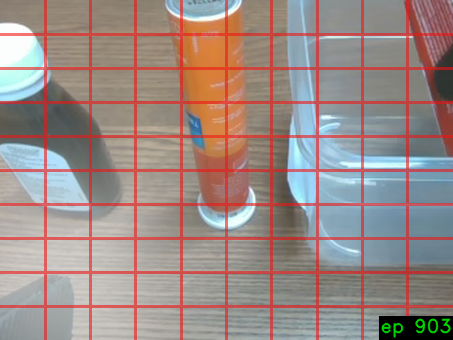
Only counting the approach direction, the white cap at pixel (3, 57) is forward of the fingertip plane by 0.10 meters.
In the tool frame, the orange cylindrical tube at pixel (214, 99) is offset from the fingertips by 0.02 meters left, 0.02 meters up and 0.09 meters forward.
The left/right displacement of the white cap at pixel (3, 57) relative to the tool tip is 0.11 meters left.
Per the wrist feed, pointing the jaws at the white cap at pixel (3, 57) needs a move up.
